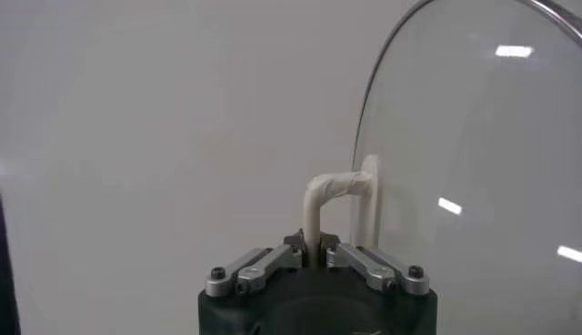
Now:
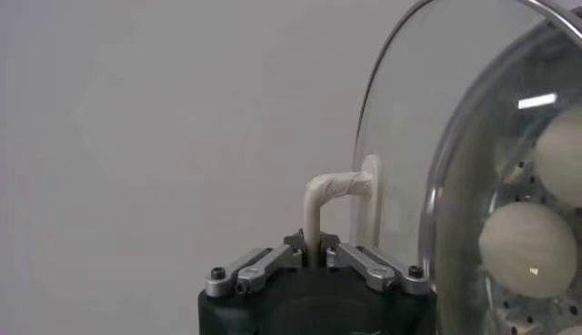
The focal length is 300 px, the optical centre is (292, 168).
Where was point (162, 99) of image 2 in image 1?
out of view
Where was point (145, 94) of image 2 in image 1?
out of view
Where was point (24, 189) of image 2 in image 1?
out of view
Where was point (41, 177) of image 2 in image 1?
out of view
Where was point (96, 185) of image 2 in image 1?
out of view
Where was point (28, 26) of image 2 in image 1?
out of view
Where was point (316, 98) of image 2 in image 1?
out of view
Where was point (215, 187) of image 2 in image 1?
out of view
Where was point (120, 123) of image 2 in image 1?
out of view
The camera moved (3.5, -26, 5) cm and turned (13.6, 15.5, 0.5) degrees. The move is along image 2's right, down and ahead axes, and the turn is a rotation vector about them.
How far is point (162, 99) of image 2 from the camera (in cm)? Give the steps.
Same point in image 1: out of view, so can't triangulate
Depth ≈ 49.0 cm
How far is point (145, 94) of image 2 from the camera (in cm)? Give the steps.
Same point in image 1: out of view, so can't triangulate
Depth ≈ 49.1 cm
